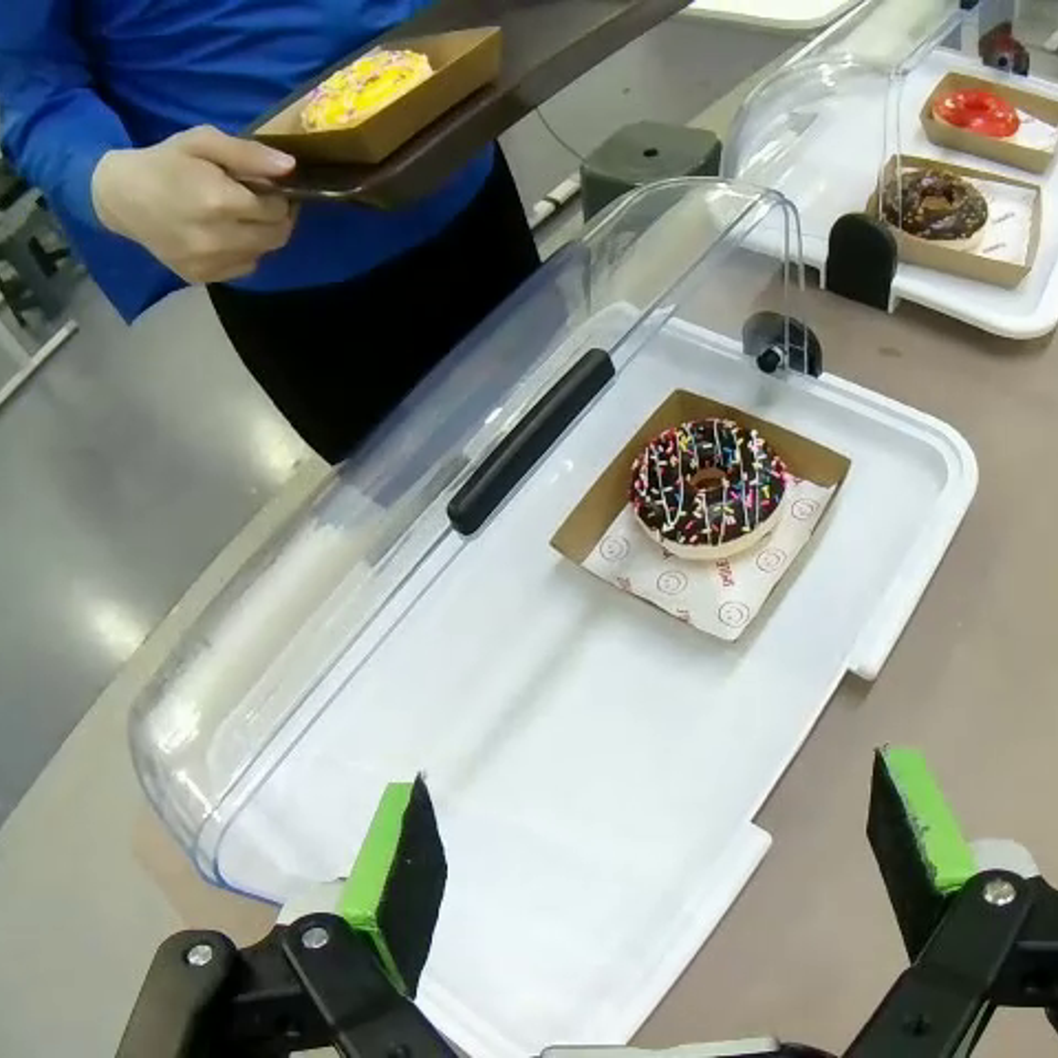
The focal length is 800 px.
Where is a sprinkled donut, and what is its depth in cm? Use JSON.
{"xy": [706, 483], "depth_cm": 48.5}
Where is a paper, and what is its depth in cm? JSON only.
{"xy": [717, 596], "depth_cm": 46.5}
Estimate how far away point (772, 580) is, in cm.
46.3
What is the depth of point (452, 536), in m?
0.290
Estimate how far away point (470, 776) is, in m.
0.432
